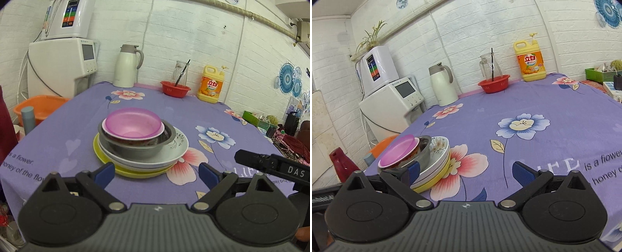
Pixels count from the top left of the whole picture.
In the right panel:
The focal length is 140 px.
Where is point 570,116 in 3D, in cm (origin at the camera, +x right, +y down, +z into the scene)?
(25.6, -2.4, 29.1)

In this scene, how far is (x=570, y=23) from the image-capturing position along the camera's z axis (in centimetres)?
55.9

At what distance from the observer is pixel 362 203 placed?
0.148 ft

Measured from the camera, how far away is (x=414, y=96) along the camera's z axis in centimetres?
91.4

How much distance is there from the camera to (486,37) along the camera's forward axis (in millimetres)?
750

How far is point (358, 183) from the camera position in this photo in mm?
65

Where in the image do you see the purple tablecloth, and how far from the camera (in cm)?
(535, 108), 40.0 cm

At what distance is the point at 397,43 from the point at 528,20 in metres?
0.910

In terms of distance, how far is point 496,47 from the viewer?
769mm

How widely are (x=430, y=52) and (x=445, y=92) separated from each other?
12.54 inches

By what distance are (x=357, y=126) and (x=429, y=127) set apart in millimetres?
800

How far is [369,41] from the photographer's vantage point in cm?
72.8

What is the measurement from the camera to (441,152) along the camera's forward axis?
0.279 metres

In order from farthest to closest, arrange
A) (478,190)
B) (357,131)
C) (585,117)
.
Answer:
(357,131) → (585,117) → (478,190)

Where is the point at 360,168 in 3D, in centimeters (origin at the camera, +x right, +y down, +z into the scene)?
(-82.0, 32.3, 85.4)

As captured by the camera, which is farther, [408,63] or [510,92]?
[408,63]

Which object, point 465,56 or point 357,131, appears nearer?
point 465,56

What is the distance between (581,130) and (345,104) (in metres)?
1.346

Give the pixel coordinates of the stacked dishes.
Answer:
[428,157]
